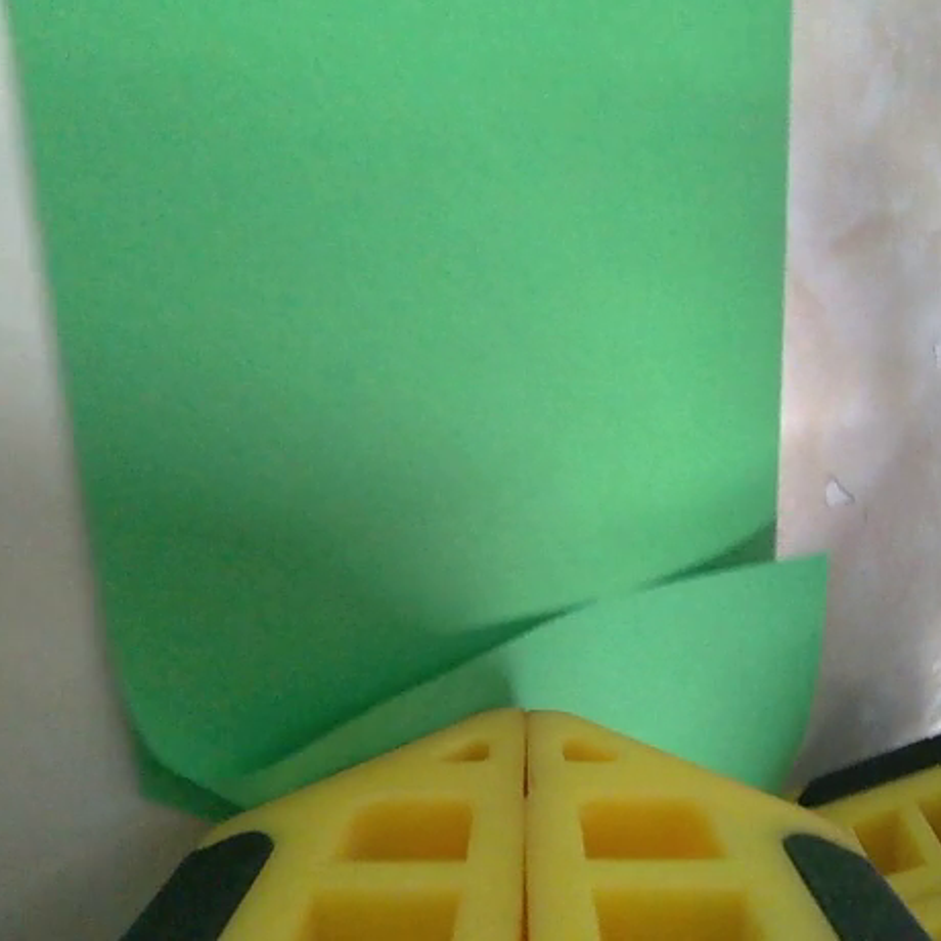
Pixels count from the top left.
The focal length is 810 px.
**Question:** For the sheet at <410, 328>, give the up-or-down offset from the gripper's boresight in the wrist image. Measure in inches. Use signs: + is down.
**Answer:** -1.9

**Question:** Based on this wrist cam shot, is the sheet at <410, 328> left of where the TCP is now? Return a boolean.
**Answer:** True

